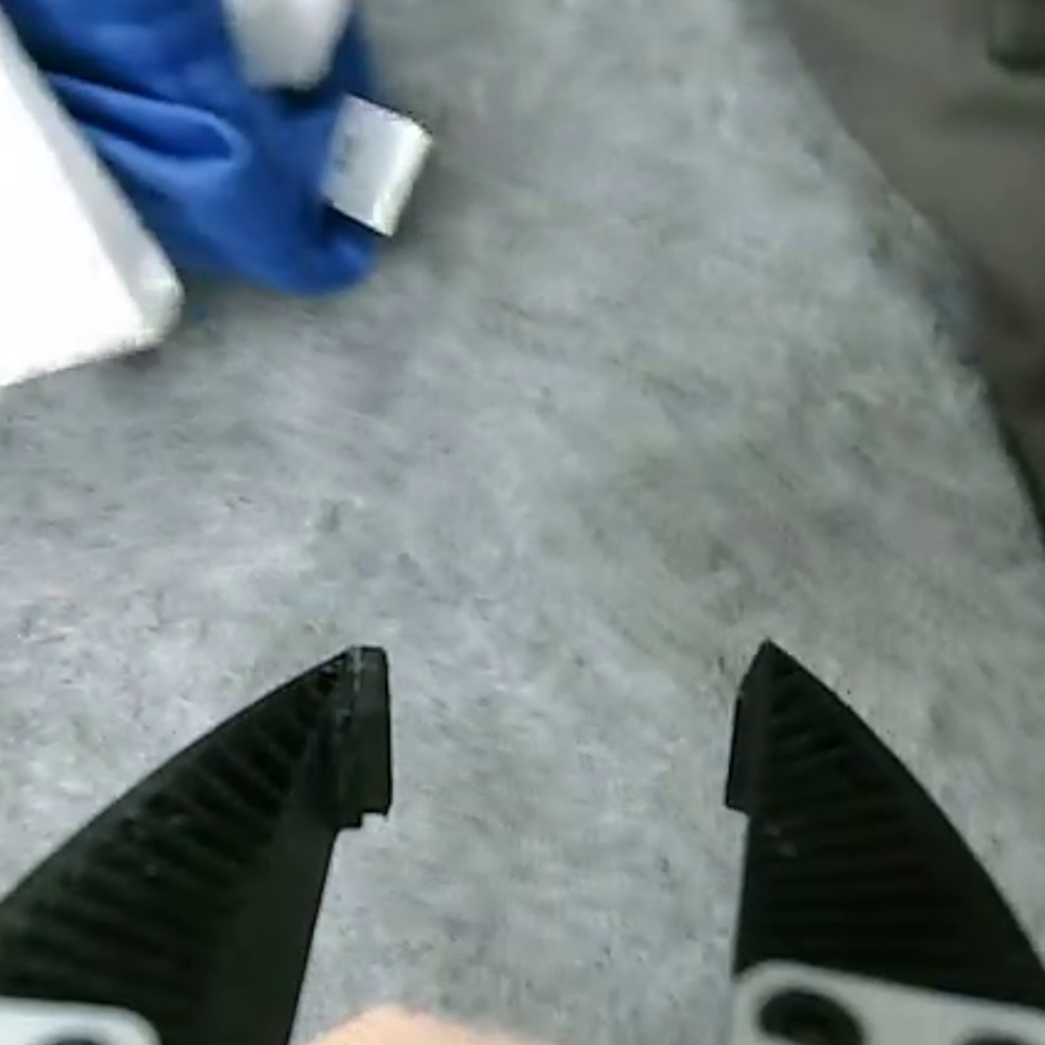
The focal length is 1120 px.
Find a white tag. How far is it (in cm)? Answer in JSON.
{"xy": [379, 144], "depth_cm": 14.4}
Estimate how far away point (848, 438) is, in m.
0.176
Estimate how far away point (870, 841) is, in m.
0.094
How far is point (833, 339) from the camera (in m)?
0.174
